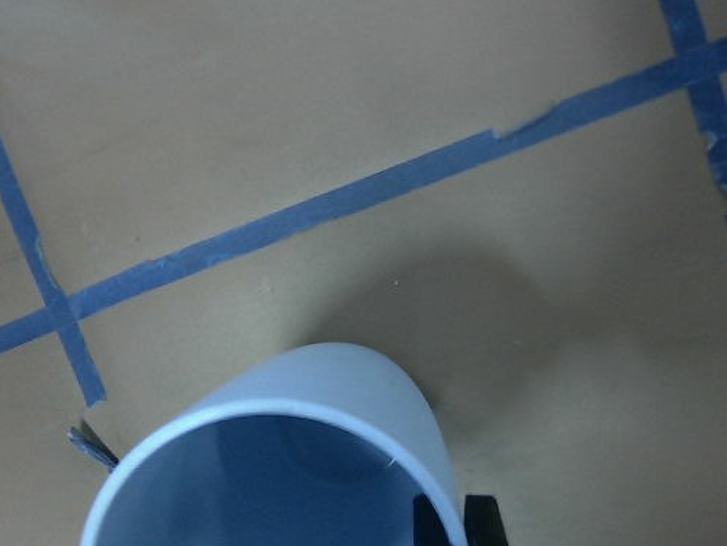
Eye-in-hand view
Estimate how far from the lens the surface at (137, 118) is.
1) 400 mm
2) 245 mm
2
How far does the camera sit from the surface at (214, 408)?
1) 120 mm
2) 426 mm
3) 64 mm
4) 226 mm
1
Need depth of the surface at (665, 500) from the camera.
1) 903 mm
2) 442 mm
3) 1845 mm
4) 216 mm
4
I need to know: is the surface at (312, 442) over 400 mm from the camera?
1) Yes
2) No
2
